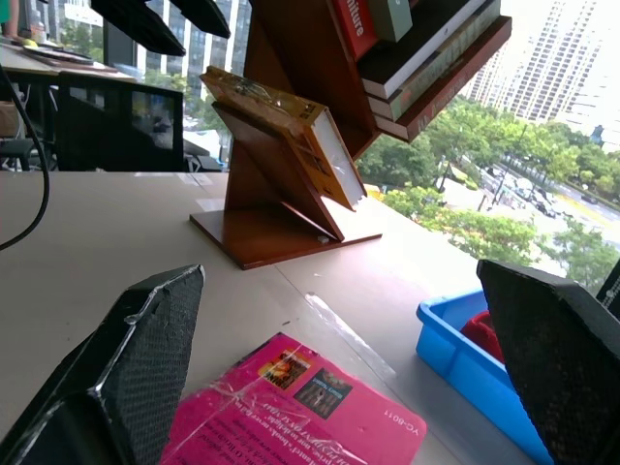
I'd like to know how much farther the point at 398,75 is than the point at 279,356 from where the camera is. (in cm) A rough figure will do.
13
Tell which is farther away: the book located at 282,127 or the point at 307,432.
book located at 282,127
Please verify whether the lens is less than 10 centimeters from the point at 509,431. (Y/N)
N.
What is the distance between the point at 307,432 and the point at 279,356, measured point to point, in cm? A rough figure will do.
7
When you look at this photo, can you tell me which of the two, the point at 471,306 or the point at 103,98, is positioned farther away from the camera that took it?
point at 103,98
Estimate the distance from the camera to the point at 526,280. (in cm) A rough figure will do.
8
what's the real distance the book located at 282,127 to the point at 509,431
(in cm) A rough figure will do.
36
